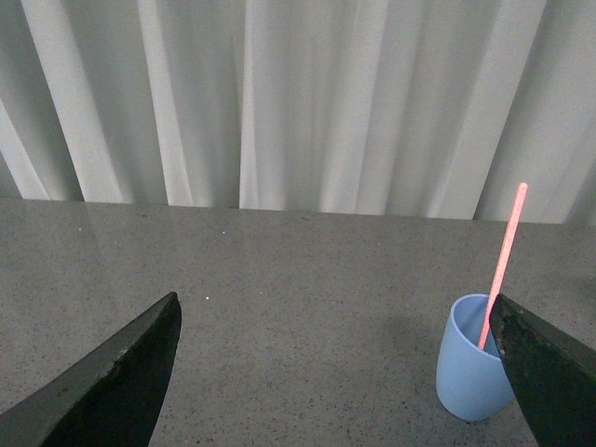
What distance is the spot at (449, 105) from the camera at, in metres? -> 0.580 m
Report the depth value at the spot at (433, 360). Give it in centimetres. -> 40.6 cm
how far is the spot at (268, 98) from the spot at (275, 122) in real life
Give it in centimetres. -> 4.0 cm
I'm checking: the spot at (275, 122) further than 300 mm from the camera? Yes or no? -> yes
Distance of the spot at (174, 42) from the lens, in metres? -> 0.511 m
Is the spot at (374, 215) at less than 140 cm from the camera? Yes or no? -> yes
